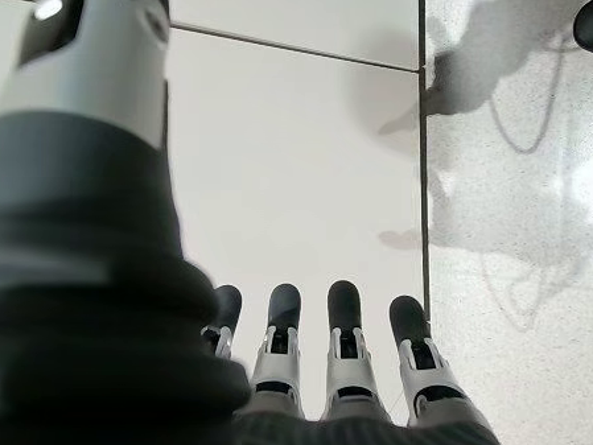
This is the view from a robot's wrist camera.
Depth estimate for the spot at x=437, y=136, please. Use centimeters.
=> 61.9 centimeters
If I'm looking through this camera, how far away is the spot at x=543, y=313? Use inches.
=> 24.1 inches
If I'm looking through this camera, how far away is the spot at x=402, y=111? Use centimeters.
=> 47.6 centimeters
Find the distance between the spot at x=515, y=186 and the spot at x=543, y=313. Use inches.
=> 7.5 inches
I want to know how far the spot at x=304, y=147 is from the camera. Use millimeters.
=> 320 millimeters
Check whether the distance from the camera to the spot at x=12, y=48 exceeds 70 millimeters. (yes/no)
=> yes
